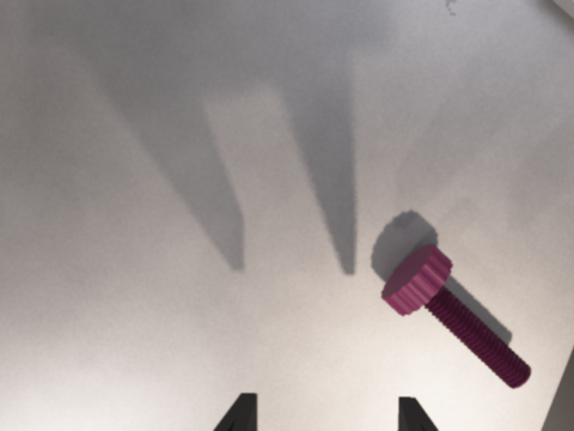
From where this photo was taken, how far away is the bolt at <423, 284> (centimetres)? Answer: 11.9 cm.
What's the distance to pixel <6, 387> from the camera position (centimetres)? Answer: 15.5 cm.
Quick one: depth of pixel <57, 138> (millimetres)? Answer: 144 mm.
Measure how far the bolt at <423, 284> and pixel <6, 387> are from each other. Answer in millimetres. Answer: 124 mm.
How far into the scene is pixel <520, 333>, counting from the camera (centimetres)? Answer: 13.7 cm.
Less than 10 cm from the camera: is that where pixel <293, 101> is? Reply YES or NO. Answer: NO.
